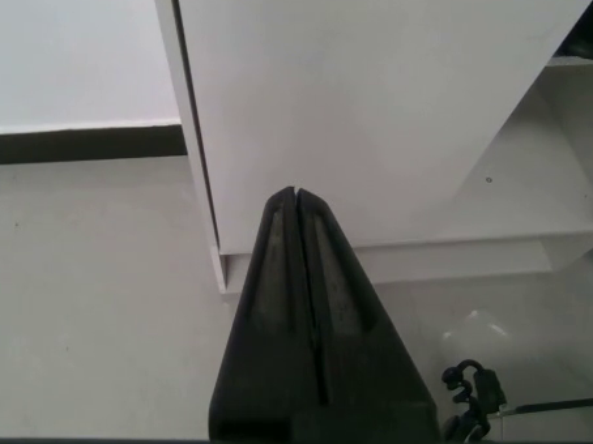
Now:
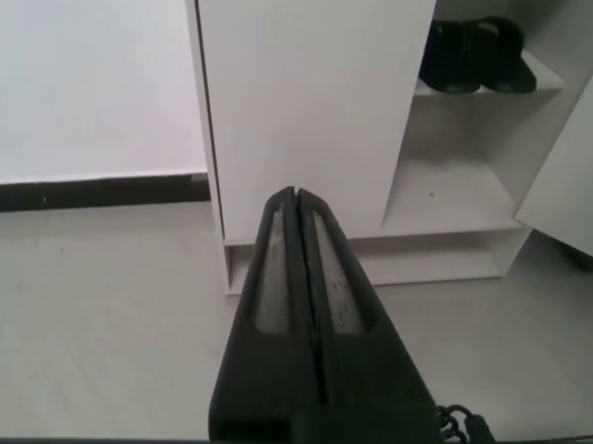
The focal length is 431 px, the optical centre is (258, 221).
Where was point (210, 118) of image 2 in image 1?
[201, 105]
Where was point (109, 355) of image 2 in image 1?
[79, 372]
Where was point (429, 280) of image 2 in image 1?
[467, 276]
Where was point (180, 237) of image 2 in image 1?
[163, 208]
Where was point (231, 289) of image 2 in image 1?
[228, 288]
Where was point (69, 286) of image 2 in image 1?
[27, 276]
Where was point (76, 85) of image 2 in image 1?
[2, 6]
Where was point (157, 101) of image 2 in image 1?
[123, 31]
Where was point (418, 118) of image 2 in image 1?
hidden
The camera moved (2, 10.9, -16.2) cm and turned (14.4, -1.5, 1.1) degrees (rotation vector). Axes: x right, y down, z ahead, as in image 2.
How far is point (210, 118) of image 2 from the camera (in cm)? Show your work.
Match in image 1: (201, 105)
Lens distortion: small
Without the rotation = (201, 105) rotated by (-14.4, 1.5, -1.1) degrees = (213, 217)
Parallax in y = 217 - 118 = 99 px
Pixels from centre = 217 - 221 = -4 px
Depth = (focal length × move down - pixels from centre × move ahead) / parallax = (431 × 10.9 - (-4) × (-16.2)) / 99 = (4697.9 - 64.8) / 99 = 4633.1 / 99 = 46.8 cm
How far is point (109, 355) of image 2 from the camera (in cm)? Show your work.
Match in image 1: (79, 372)
Lens distortion: small
Without the rotation = (79, 372) rotated by (-14.4, 1.5, -1.1) degrees = (74, 510)
Parallax in y = 510 - 355 = 155 px
Pixels from centre = 510 - 221 = 289 px
Depth = (focal length × move down - pixels from centre × move ahead) / parallax = (431 × 10.9 - 289 × (-16.2)) / 155 = (4697.9 - (-4681.8)) / 155 = 9379.7 / 155 = 60.5 cm
